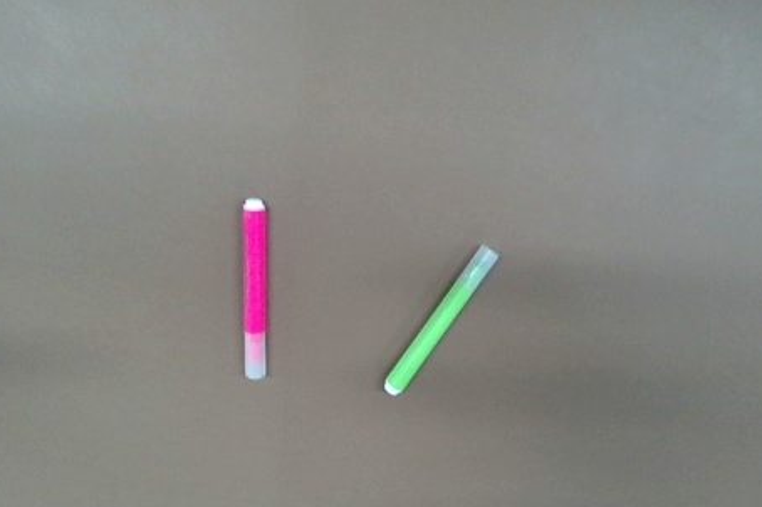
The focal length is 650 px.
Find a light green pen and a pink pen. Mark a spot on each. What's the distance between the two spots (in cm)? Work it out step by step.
Light green pen: pixel (484, 259), depth ≈ 47.6 cm
Pink pen: pixel (252, 207), depth ≈ 45.4 cm
Gap across the image ≈ 16.9 cm
Depth gap = 47.6 - 45.4 = 2.2 cm
Total distance = √(gap across the image² + depth gap²) = √(16.9² + 2.2²) = 17.0 cm
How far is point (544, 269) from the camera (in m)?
0.489
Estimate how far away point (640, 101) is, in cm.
46.2
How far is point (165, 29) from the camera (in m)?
0.431
